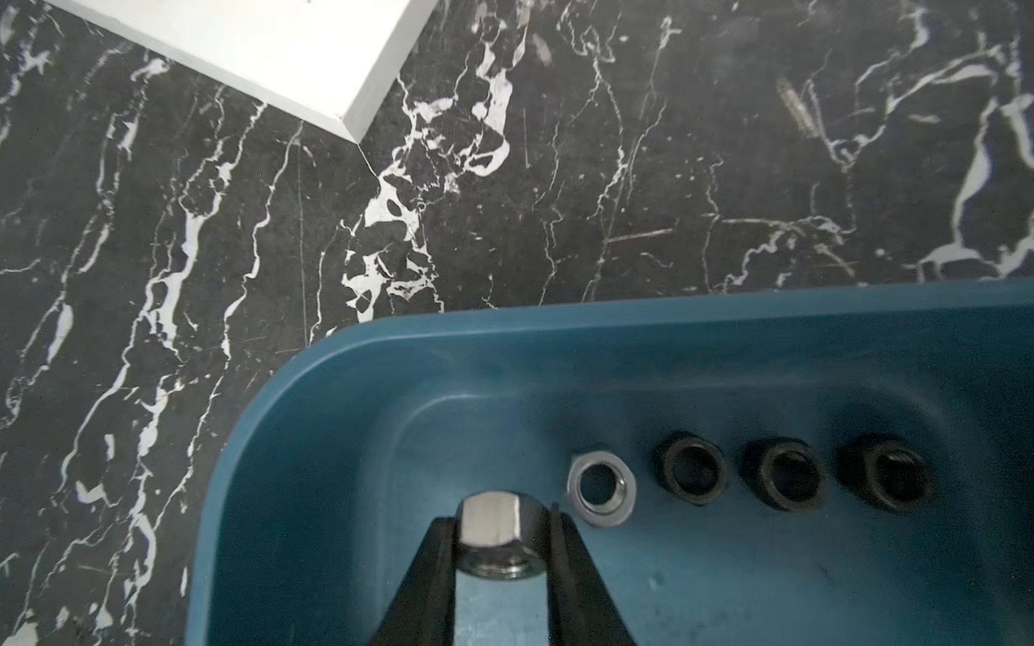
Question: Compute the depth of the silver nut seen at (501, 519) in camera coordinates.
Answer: About 8 cm

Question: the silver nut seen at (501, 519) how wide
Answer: About 2 cm

